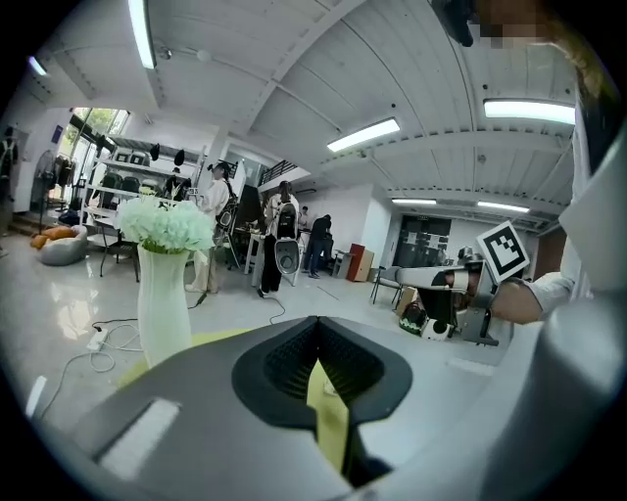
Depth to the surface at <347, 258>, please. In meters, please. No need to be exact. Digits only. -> 3.7
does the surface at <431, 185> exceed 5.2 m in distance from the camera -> no
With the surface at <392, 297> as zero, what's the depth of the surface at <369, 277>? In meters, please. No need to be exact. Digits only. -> 1.1
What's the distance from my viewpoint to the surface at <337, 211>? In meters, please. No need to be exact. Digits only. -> 4.5
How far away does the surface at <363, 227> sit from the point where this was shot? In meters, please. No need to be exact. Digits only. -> 3.8
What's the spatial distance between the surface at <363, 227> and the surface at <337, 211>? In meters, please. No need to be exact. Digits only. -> 1.1
